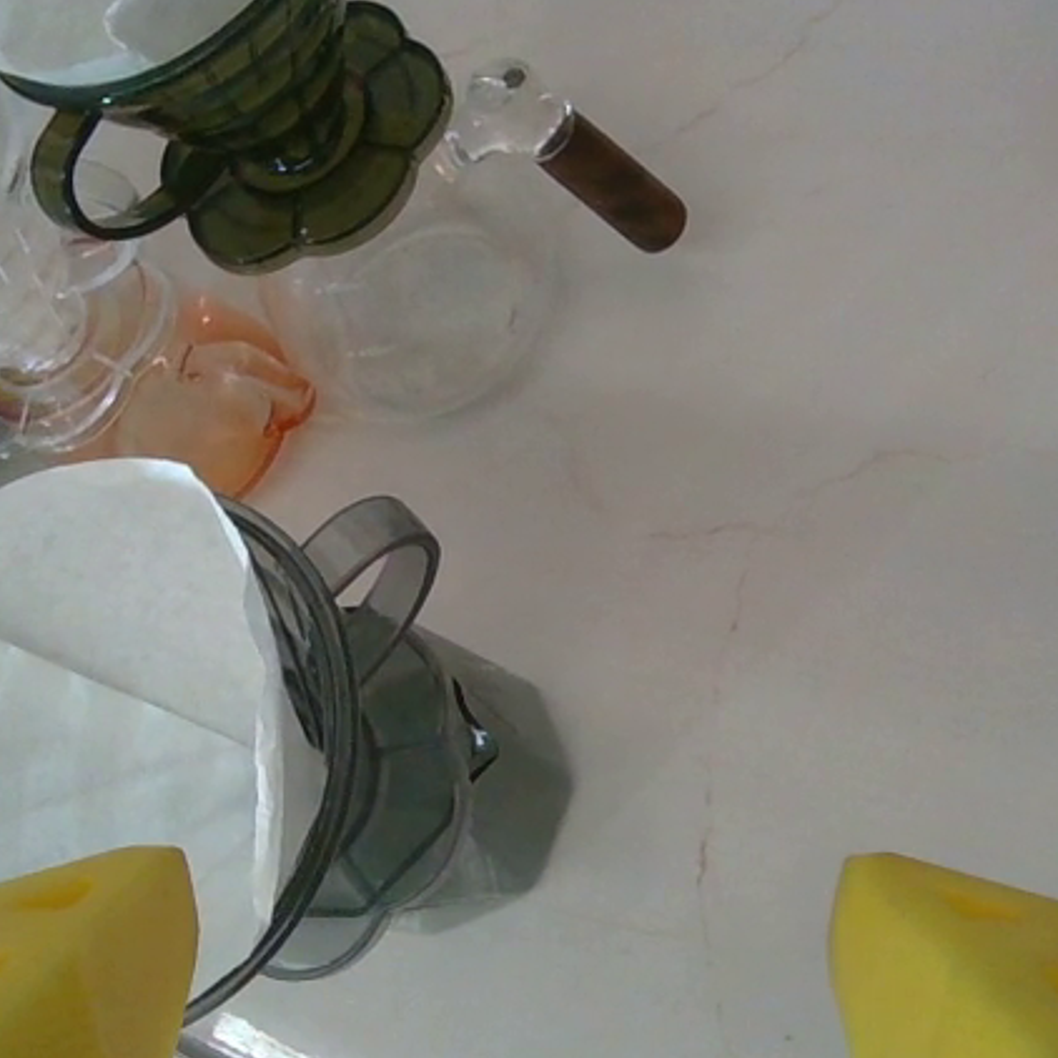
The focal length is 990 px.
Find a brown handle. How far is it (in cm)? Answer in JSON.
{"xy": [590, 164], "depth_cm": 31.5}
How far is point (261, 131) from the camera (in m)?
0.263
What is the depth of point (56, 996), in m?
0.067
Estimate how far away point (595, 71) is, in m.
0.422
